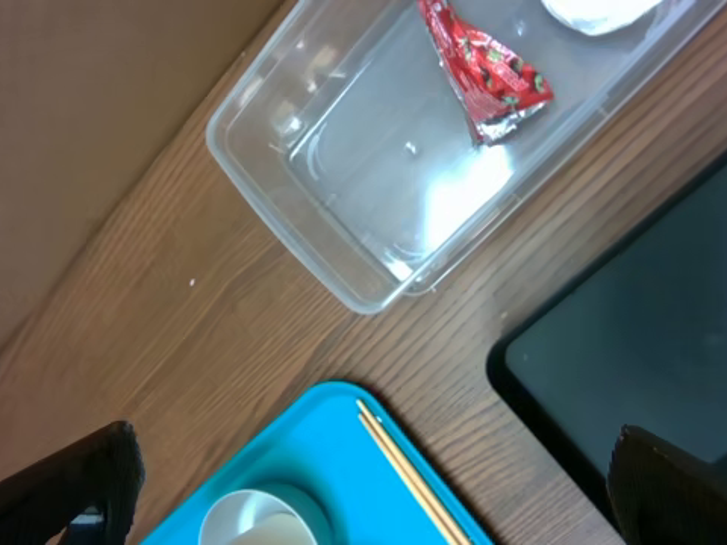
- Is the red wrapper to the gripper's left or to its right?
1: left 2: right
- 2
- Where do I need to move, side to side and up and down, to be pointing at the wooden chopstick at [423, 492]?
1: 4.0 cm right / 26.2 cm down 2: 4.0 cm left / 26.2 cm up 3: 4.0 cm right / 26.2 cm up 4: 4.0 cm left / 26.2 cm down
- 1
- Along the approach axis, how far is the wooden chopstick at [423, 492] ahead of the jaws?
1: 21.9 cm 2: 10.7 cm 3: 44.9 cm 4: 5.2 cm
- 1
- How much farther forward along the approach axis is the red wrapper than the fingertips?
1: 21.5 cm 2: 31.4 cm
- 2
- Does the hand have to go higher or lower in its camera image to point at the red wrapper?
1: down 2: up
- 2
